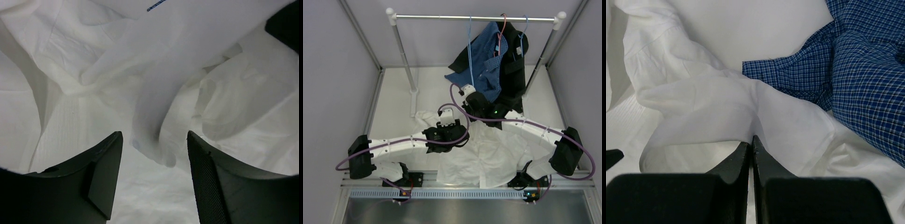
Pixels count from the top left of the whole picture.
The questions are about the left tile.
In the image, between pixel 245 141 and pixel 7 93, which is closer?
pixel 7 93

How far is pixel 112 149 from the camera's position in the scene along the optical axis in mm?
115

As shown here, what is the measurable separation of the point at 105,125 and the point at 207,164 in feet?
0.63

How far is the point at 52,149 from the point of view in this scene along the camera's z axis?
245 mm

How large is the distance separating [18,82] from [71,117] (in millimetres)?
81

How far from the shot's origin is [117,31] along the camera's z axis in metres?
0.22

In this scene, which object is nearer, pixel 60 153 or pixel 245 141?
pixel 60 153

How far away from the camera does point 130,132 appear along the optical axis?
10.39 inches

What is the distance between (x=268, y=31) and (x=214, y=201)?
0.12 meters

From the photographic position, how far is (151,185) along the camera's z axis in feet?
0.89

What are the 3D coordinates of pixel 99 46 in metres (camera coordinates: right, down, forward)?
(-0.063, -0.078, 0.218)

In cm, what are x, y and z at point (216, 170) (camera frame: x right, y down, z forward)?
(2.8, 2.5, 7.8)

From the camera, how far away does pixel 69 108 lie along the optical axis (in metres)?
0.25

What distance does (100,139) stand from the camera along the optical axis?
256mm

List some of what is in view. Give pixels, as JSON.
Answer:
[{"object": "shirt", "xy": [154, 107]}]

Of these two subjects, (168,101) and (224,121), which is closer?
(168,101)

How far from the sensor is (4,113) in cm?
23.2

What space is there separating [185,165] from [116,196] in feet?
0.36
